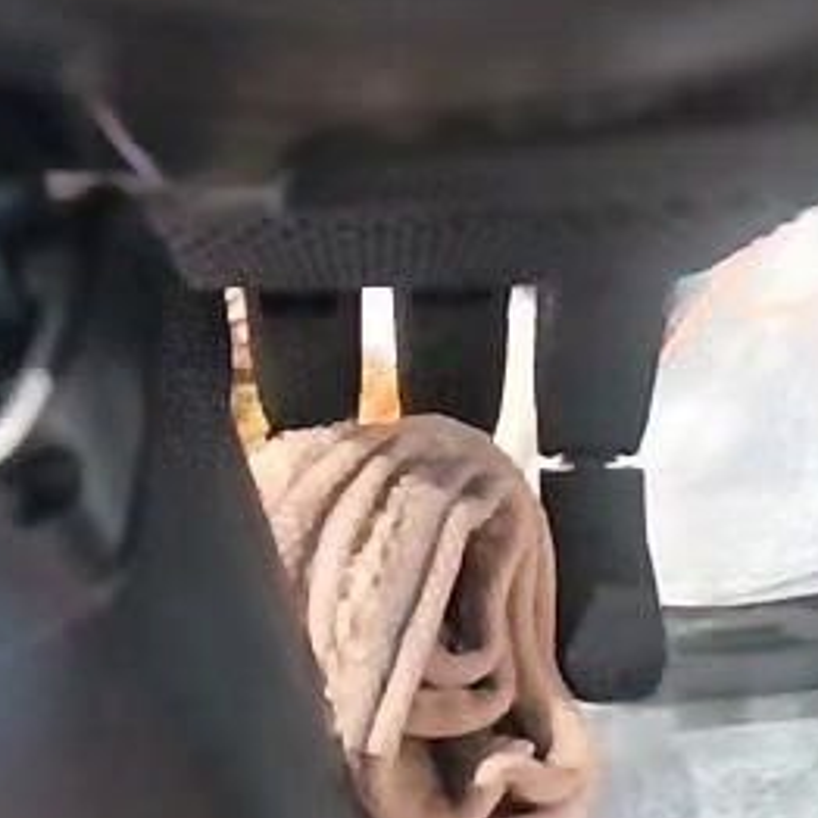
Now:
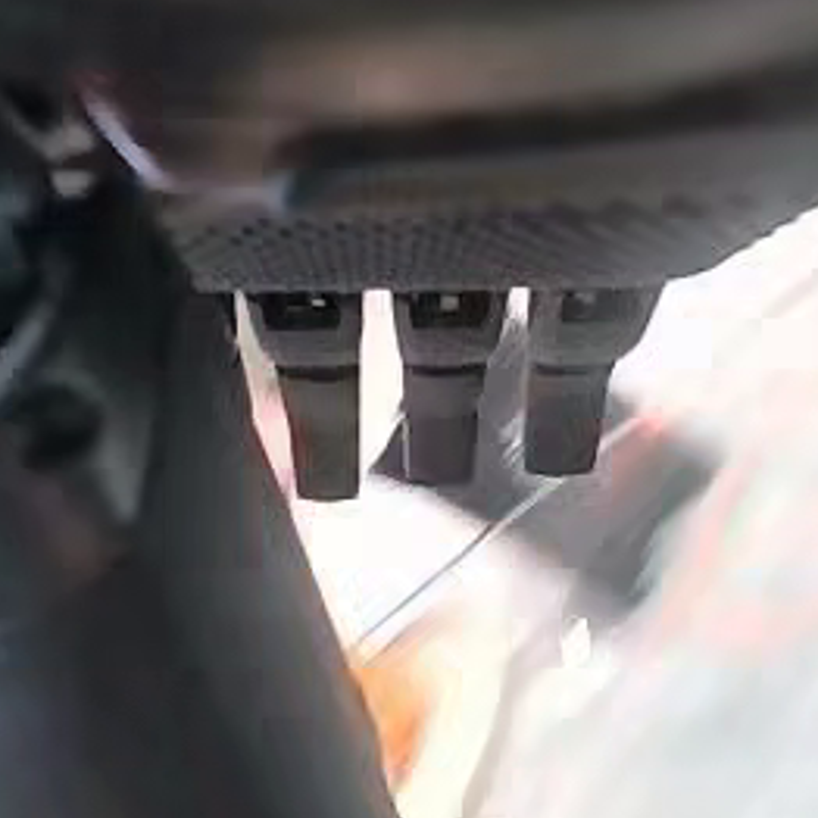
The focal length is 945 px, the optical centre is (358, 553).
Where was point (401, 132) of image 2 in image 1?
on the gripper
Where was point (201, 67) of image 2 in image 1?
on the gripper
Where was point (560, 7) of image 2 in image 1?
on the gripper
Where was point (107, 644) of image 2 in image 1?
on the gripper
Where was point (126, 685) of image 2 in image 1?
on the gripper
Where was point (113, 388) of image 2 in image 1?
on the gripper
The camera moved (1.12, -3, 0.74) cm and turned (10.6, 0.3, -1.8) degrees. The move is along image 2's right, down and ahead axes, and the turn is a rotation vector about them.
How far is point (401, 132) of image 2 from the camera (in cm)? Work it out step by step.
In image 1: it moves with the camera, so can't triangulate
Depth ≈ 5.3 cm
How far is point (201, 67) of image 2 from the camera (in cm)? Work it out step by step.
In image 1: it moves with the camera, so can't triangulate
Depth ≈ 4.9 cm
